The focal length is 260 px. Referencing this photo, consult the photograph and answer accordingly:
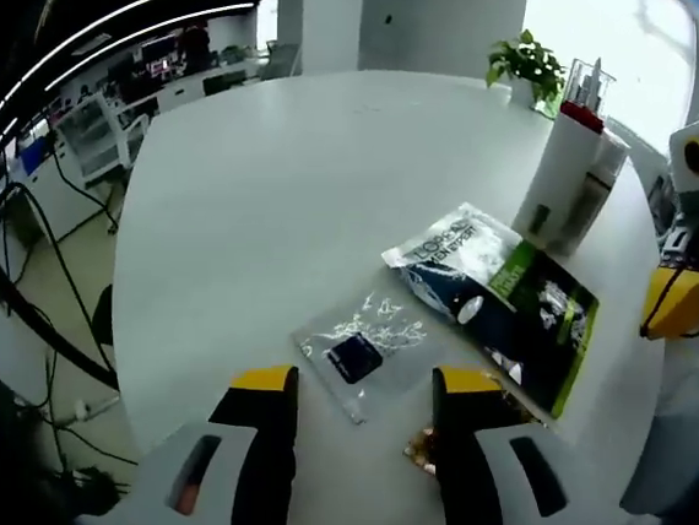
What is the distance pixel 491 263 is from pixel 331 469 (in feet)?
0.545

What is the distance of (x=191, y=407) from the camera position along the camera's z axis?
0.346ft

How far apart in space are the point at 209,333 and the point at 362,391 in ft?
0.311

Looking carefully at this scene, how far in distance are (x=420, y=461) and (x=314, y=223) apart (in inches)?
6.87

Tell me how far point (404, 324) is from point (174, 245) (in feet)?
0.623

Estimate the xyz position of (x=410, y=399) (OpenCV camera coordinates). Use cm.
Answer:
(2.9, 6.9, 11.5)

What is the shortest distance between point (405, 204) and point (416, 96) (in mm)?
518

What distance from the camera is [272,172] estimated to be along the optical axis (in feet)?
0.844

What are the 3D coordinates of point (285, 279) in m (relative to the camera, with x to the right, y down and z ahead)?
(-0.042, 0.011, 0.165)

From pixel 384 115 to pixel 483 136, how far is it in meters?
0.181

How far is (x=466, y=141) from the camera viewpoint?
343mm

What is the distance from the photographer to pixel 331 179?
24.5cm

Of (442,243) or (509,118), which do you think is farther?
(509,118)

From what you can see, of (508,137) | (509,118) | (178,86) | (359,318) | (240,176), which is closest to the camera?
(359,318)

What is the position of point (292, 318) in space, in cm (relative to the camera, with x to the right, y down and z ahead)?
(-3.3, 3.2, 14.6)

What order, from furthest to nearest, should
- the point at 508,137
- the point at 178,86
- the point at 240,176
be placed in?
1. the point at 178,86
2. the point at 508,137
3. the point at 240,176

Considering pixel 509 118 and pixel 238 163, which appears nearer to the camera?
pixel 238 163

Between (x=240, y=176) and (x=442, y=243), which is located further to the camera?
(x=240, y=176)

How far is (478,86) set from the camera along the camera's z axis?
0.950 m

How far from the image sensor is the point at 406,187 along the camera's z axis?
240mm

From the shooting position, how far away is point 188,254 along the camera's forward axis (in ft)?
0.584

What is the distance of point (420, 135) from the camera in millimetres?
341

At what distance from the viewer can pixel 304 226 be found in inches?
7.81
